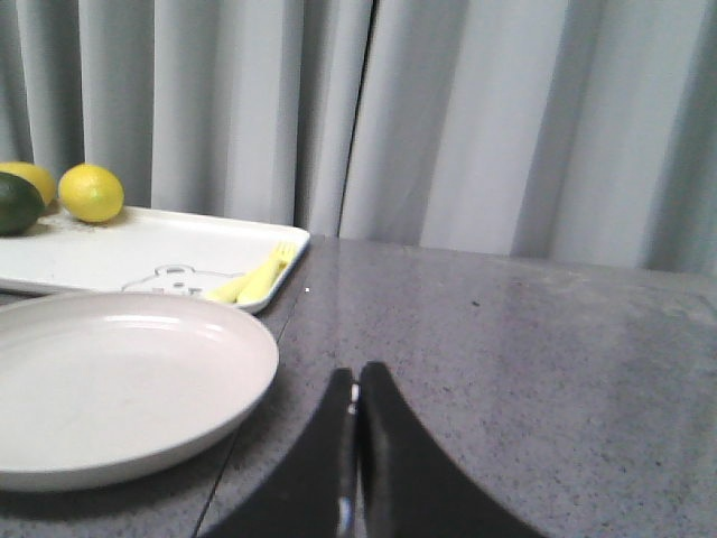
**Determine whether the surface at 586,218 is located at a distance greater than 400 mm from the camera.**
Yes

**How far off is the surface at 529,139 from whoever took this picture?**
About 674 mm

**Can you tell how far the surface at 646,24 is from the camera?**
About 632 mm

**For this image, determine the depth of the surface at 155,177.**
About 723 mm

**Which of these is closer to the viewer: the surface at 115,334 or the surface at 245,186?**
The surface at 115,334

**Is the surface at 486,57 nearer than 1100 mm to the camera or not?**
Yes

**Report the point-to-point distance between the surface at 586,218 and the surface at 529,139.**
About 129 mm

